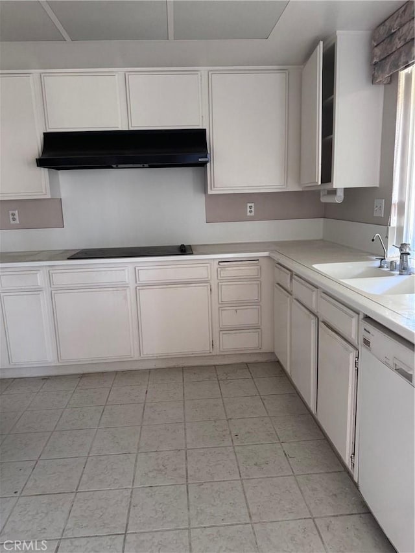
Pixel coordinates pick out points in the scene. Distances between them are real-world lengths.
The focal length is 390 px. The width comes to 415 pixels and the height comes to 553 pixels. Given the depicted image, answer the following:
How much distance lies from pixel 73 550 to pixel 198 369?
5.26ft

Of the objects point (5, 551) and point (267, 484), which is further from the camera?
point (267, 484)

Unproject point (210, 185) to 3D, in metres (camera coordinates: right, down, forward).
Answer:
(0.02, -0.70, 2.98)

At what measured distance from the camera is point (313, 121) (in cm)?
261

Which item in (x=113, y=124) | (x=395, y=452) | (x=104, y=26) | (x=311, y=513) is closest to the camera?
(x=395, y=452)

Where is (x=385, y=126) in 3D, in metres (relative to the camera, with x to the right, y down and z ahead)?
(1.06, -0.90, 2.31)

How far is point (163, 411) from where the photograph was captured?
95.9 inches

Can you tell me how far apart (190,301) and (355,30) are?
1993 millimetres

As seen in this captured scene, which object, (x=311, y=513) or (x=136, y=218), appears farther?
(x=136, y=218)

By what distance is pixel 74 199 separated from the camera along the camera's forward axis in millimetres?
3189

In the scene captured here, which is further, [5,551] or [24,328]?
[24,328]

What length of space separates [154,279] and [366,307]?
170 cm

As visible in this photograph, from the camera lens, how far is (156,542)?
4.95 feet

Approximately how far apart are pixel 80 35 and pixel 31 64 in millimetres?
622

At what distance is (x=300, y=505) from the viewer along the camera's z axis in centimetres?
167

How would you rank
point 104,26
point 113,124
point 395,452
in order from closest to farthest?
point 395,452 → point 104,26 → point 113,124

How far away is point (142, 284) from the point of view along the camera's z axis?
2.83m

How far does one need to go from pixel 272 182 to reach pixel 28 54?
187 centimetres

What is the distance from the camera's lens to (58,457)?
6.68 feet

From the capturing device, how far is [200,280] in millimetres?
2867

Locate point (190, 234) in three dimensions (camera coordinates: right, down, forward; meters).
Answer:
(-0.15, -0.36, 3.30)

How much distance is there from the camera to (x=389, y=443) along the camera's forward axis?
1339mm

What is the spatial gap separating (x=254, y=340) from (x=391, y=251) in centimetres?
120
